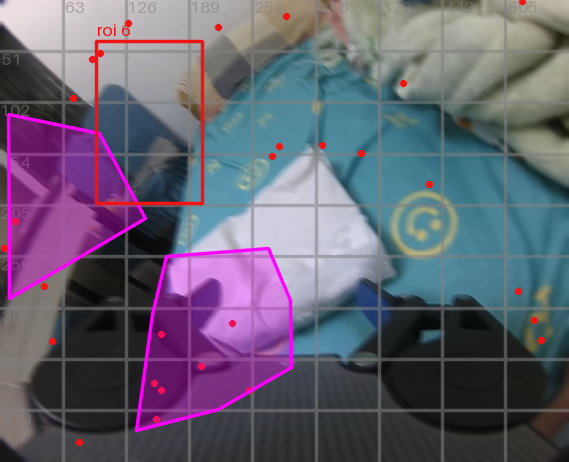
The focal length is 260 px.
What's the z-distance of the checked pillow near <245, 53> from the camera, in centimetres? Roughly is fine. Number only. 88
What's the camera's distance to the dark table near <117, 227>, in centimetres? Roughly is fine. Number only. 85
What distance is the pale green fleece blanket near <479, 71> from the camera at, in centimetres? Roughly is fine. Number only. 16
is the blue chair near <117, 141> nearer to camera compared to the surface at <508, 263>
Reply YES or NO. NO
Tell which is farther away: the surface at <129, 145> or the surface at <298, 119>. surface at <129, 145>
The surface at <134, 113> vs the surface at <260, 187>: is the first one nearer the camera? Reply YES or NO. NO
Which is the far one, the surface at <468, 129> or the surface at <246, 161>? surface at <246, 161>
